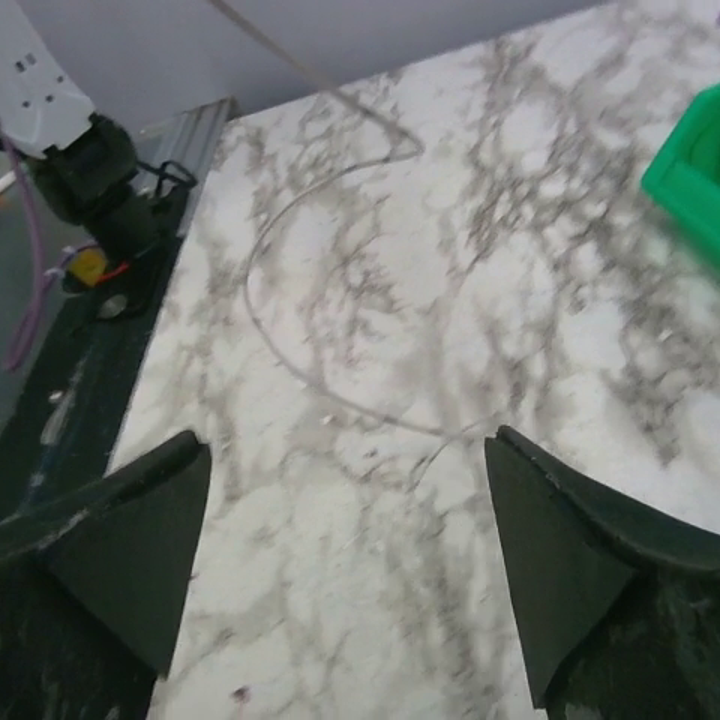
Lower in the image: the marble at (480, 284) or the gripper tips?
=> the gripper tips
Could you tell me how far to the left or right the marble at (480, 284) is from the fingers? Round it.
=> right 9 centimetres
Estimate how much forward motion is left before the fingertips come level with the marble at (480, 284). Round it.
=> 25 centimetres
